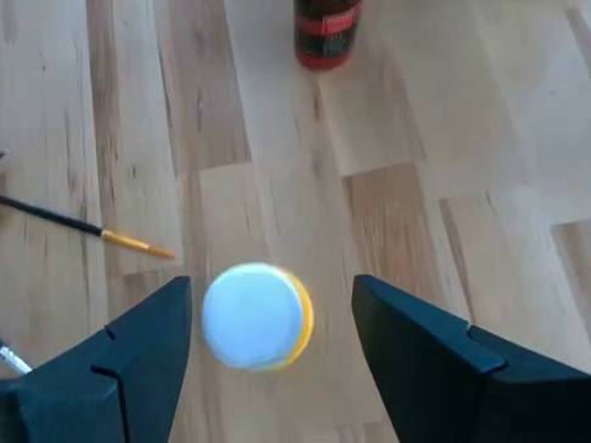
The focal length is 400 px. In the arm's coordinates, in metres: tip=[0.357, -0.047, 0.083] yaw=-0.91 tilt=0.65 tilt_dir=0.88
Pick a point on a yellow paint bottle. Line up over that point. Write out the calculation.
Yellow paint bottle: pixel (256, 316)
Where the gripper would land: (281, 290)
Gap right in the image ~ -0.007 m
Gap up in the image ~ -0.007 m
Image right, in the arm's axes = (cos(yaw), sin(yaw)) = (cos(-0.91), sin(-0.91)) = (0.614, -0.790)
Image up, in the arm's axes = (-sin(yaw), cos(yaw)) = (0.790, 0.614)
Move = gap right * image right + gap up * image up = -0.007 * (0.614, -0.790) + (-0.007) * (0.790, 0.614) = (-0.010, 0.001) m
Target = tip + move = (0.357, -0.047) + (-0.010, 0.001) = (0.347, -0.046) m
Length of the move = sqrt((-0.010)**2 + 0.001**2) = 0.010 m
Already lined up (within 0.02 m)? 0.010 < 0.02, so yes
